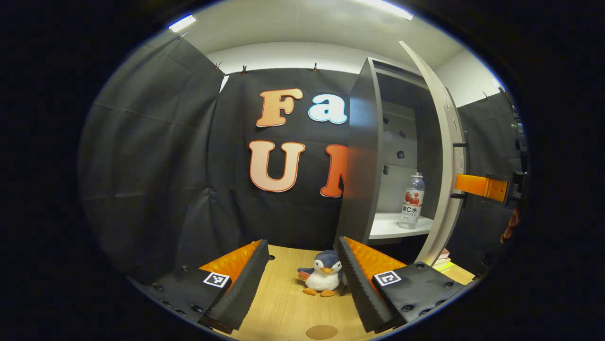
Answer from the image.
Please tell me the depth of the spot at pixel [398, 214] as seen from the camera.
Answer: Roughly 0.614 metres.
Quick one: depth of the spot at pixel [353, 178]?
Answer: Roughly 0.555 metres.
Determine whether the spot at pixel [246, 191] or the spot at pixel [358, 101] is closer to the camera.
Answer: The spot at pixel [358, 101].
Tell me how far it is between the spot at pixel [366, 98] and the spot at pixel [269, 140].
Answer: Roughly 0.639 metres.
